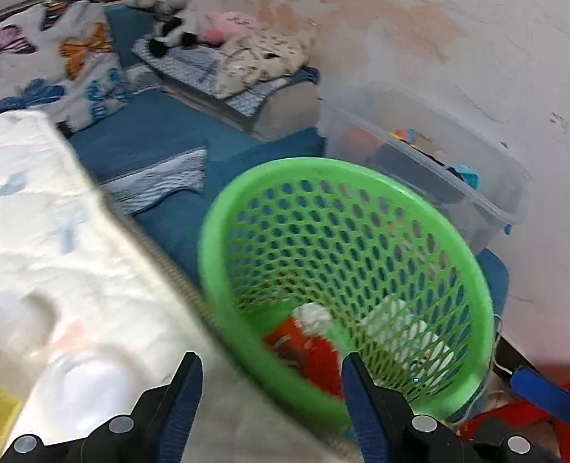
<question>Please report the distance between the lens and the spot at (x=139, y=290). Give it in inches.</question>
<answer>8.4 in</answer>
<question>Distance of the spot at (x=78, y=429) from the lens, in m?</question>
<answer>0.138 m</answer>
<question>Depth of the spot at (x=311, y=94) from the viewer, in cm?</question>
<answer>95.0 cm</answer>
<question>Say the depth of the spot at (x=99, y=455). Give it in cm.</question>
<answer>5.3 cm</answer>
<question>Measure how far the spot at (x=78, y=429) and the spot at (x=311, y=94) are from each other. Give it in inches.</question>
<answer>38.7 in</answer>
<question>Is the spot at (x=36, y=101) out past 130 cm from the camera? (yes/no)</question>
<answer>no</answer>
